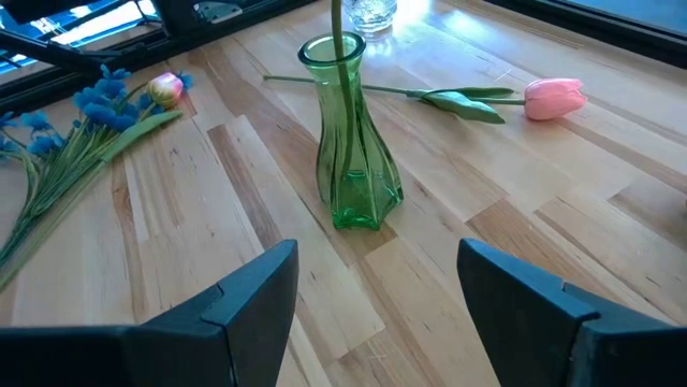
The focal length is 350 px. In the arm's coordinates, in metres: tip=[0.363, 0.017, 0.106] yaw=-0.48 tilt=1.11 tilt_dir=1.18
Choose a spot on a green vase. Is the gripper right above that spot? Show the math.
Green vase: pixel (349, 140)
Going straight down, the gripper lands at: (407, 367)
Offset right in the image: about -0.020 m
Offset up in the image: about 0.111 m
Image right, in the arm's axes = (cos(yaw), sin(yaw)) = (cos(-0.48), sin(-0.48)) = (0.887, -0.462)
Image up, in the arm's axes = (-sin(yaw), cos(yaw)) = (0.462, 0.887)
Move = offset right * image right + offset up * image up = -0.020 * (0.887, -0.462) + 0.111 * (0.462, 0.887) = (0.034, 0.108) m
Target = tip + move = (0.363, 0.017) + (0.034, 0.108) = (0.397, 0.125) m
Length of the move = sqrt(0.034^2 + 0.108^2) = 0.113 m
Lined up (within 0.02 m)? 0.113 >= 0.02, so no
